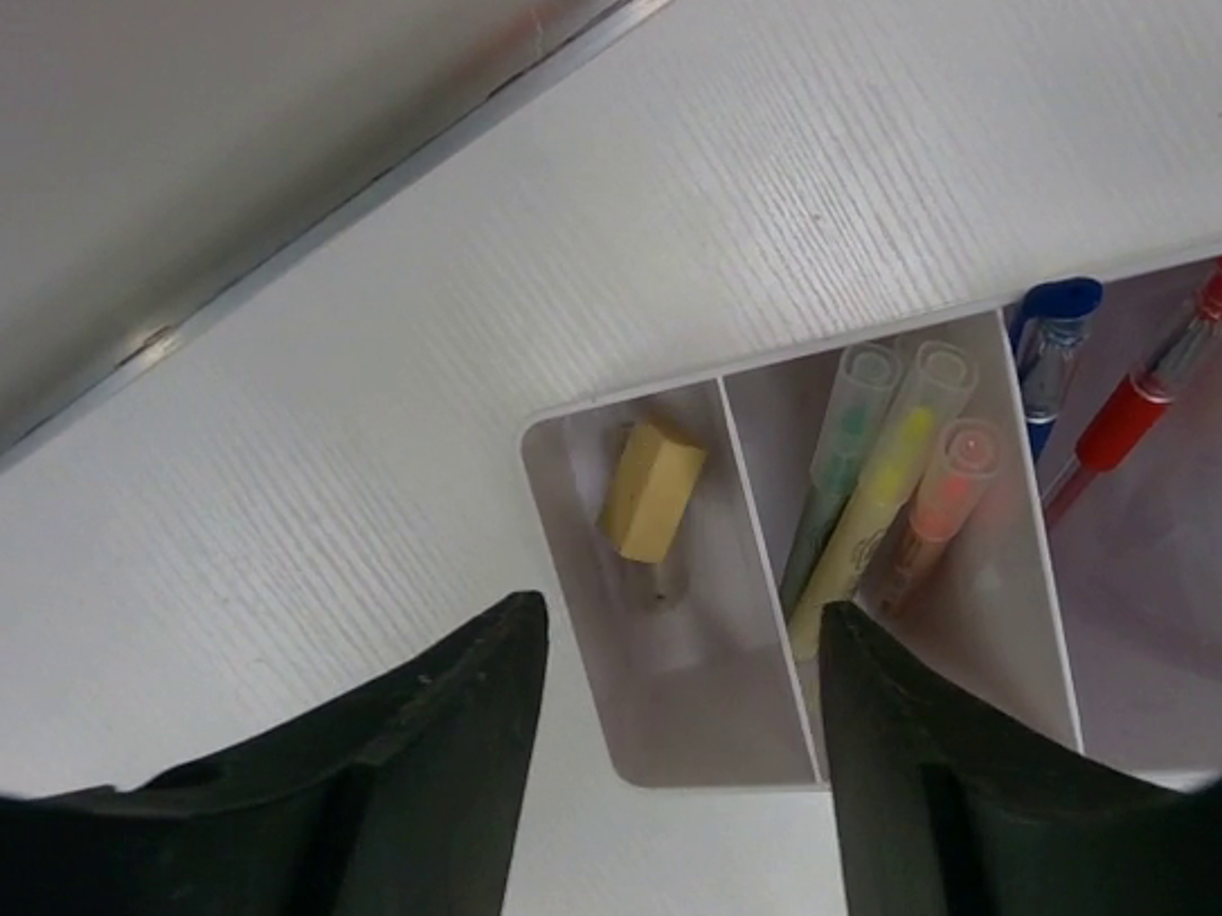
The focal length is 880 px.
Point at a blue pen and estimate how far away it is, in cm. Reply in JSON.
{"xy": [1049, 338], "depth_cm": 15.6}
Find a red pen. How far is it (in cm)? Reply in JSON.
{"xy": [1144, 399], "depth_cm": 17.3}
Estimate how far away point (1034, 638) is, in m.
0.181
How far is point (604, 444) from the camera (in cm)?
26.5
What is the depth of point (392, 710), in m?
0.093
